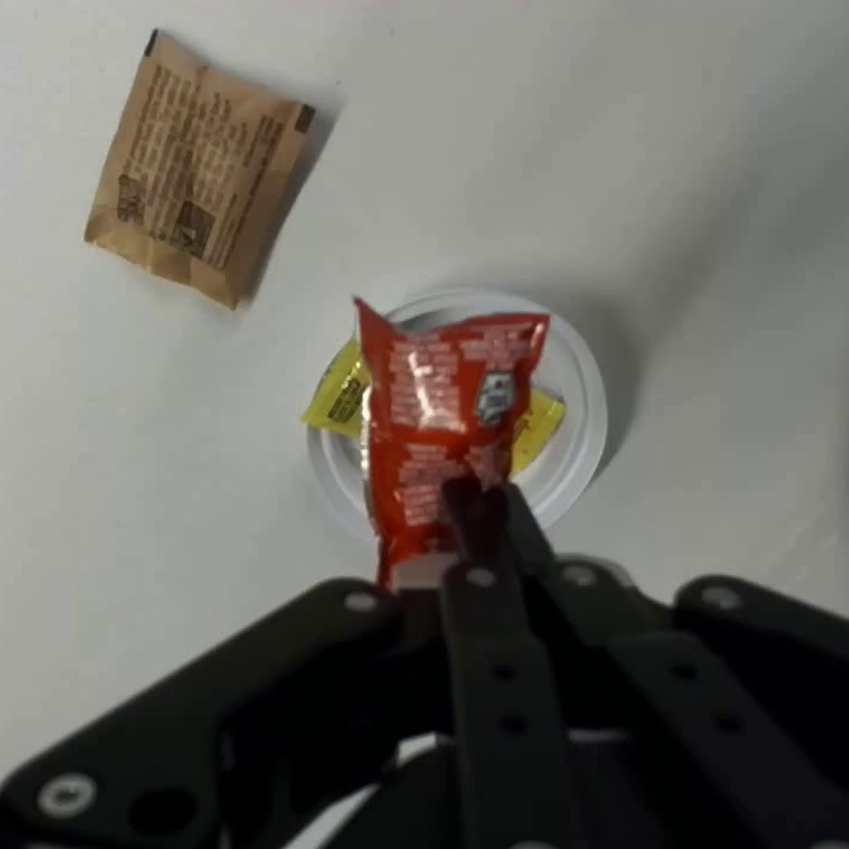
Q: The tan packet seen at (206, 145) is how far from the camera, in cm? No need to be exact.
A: The camera is 24 centimetres from the tan packet seen at (206, 145).
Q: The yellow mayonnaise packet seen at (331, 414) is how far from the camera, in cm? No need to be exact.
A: Looks like 26 centimetres.
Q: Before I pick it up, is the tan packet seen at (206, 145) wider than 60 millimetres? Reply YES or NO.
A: NO
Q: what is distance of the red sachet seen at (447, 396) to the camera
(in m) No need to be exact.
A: The red sachet seen at (447, 396) sits about 0.15 metres away.
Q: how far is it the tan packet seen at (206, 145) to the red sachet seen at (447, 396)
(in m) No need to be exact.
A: 0.13 metres
